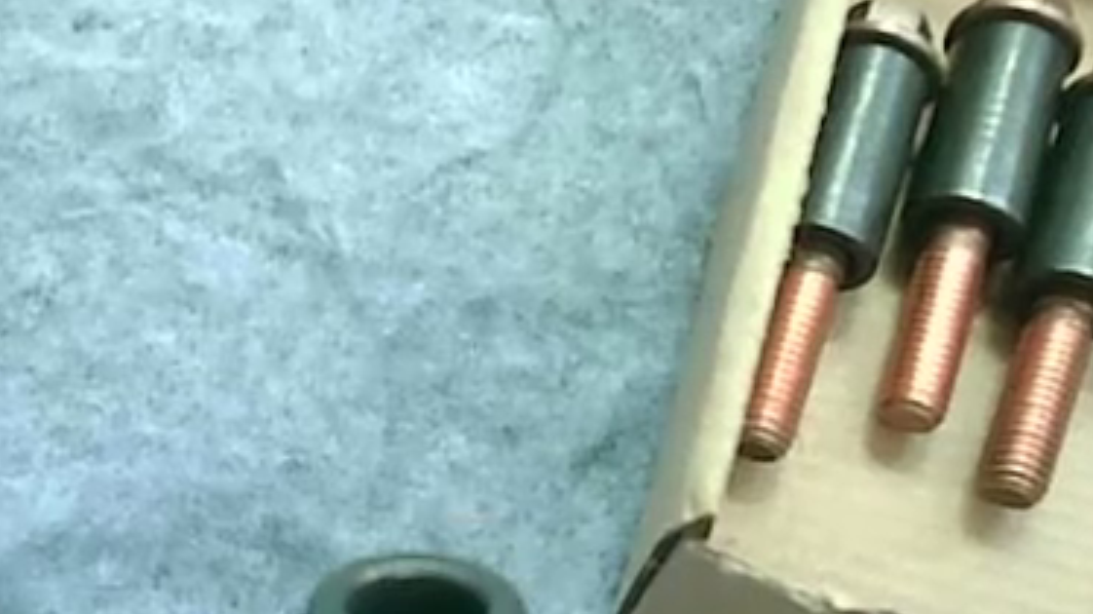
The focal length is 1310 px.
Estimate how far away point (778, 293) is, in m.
0.189
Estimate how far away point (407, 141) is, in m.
0.209
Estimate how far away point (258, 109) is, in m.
0.210
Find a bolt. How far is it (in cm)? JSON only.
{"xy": [1015, 45], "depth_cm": 19.9}
